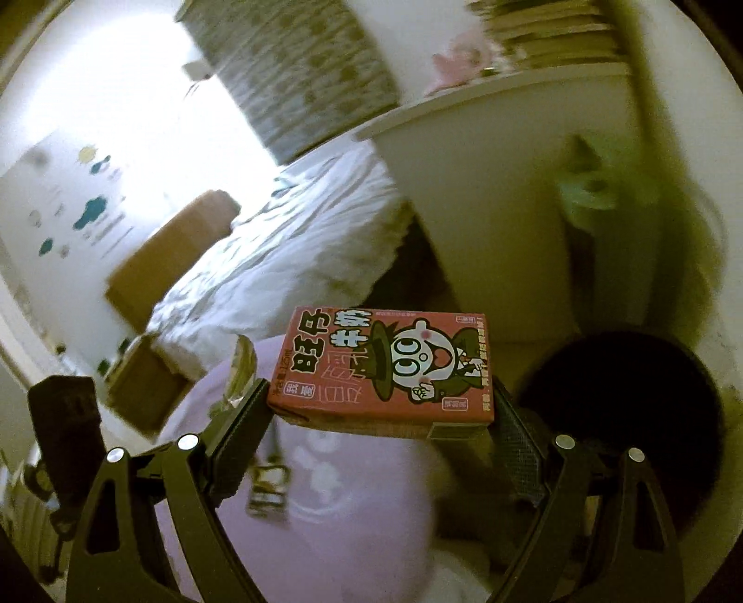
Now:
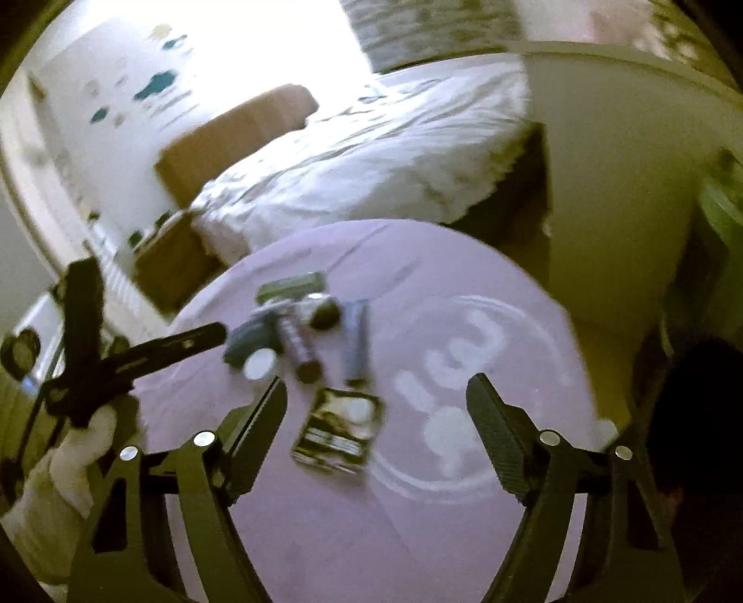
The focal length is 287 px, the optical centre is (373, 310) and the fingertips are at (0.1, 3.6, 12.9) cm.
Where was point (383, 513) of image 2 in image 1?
[298, 533]
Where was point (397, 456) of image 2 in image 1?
[301, 498]
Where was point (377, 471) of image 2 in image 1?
[292, 509]
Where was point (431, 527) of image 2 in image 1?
[322, 536]
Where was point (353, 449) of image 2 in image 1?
[277, 500]
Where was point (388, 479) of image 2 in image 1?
[298, 513]
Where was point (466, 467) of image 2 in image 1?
[335, 496]
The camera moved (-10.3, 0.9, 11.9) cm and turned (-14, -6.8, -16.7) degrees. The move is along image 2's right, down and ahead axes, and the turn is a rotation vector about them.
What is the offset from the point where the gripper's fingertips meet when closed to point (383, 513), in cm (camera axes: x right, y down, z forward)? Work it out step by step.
In image 1: (298, 533)
Lens distortion: too large to triangulate
Depth ≈ 14.6 cm
Right of the camera ≈ 0.6 cm
Down from the camera ≈ 12.7 cm
From the fingertips = (right, down, depth) - fingertips = (0.6, 12.7, 14.6) - (0.1, 3.6, 12.9) = (0.5, 9.1, 1.7) cm
Between the fingers? no
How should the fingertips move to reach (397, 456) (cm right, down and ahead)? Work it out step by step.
In image 1: (301, 498)
Lens distortion: too large to triangulate
Depth ≈ 17.0 cm
Right of the camera ≈ 1.6 cm
Down from the camera ≈ 9.6 cm
From the fingertips = (right, down, depth) - fingertips = (1.6, 9.6, 17.0) - (0.1, 3.6, 12.9) = (1.5, 6.0, 4.1) cm
Between the fingers? no
